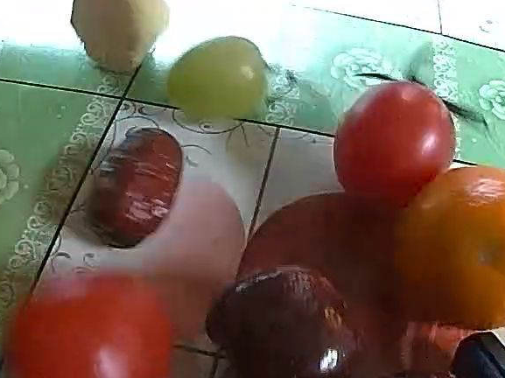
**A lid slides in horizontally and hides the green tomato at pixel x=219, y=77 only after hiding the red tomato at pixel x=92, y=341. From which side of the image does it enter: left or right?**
left

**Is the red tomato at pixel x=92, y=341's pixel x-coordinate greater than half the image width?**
no

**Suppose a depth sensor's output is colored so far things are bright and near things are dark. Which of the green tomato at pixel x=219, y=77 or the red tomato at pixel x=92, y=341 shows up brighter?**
the green tomato

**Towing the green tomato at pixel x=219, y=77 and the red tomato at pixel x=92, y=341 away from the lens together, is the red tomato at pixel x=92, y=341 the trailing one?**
yes

